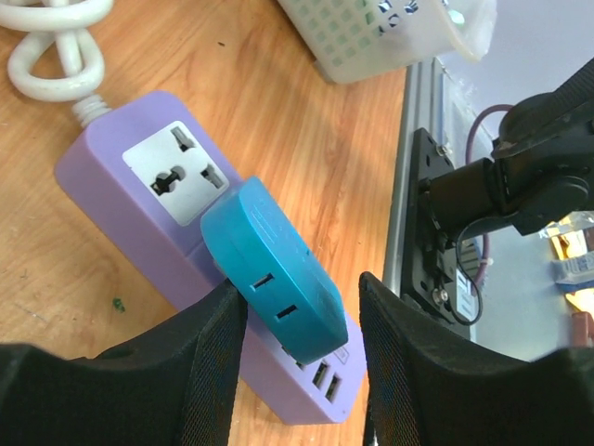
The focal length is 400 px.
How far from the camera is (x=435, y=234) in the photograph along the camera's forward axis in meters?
0.344

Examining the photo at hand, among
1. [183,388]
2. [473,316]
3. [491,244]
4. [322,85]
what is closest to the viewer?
[183,388]

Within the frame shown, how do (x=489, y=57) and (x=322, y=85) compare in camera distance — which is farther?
(x=489, y=57)

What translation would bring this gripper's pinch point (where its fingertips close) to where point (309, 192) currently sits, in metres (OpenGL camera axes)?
(0.006, 0.040, -0.111)

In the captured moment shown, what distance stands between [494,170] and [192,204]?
0.263 m

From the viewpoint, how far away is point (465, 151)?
20.48 inches

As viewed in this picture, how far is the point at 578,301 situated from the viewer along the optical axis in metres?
0.670

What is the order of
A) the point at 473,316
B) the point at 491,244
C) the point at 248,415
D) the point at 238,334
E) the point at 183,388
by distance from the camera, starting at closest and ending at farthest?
the point at 183,388
the point at 238,334
the point at 248,415
the point at 473,316
the point at 491,244

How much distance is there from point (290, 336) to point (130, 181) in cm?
7.6

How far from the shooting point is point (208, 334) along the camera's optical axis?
0.295 ft

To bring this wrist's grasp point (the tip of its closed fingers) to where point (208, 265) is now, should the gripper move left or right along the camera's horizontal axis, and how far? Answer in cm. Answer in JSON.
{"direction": "left", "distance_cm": 3.6}

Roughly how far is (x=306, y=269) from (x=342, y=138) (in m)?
0.195

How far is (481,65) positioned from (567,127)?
507 mm

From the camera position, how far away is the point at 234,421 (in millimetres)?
171

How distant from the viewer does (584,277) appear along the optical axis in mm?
618

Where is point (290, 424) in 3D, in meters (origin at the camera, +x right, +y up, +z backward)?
(-0.003, -0.094, -0.187)

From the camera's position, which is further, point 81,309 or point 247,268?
point 81,309

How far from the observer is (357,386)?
0.188 metres

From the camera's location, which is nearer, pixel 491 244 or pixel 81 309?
pixel 81 309

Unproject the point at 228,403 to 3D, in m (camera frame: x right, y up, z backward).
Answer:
(-0.018, -0.049, -0.107)

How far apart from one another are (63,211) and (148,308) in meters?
0.049

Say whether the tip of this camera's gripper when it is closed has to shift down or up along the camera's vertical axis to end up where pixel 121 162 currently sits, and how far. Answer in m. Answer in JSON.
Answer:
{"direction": "up", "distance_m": 0.041}

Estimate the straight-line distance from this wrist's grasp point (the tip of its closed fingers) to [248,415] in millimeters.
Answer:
75

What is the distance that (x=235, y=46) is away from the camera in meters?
0.254

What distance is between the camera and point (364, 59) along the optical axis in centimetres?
28.5

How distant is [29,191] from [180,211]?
0.175 ft

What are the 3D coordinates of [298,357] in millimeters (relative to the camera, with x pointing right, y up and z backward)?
(0, -45, -133)
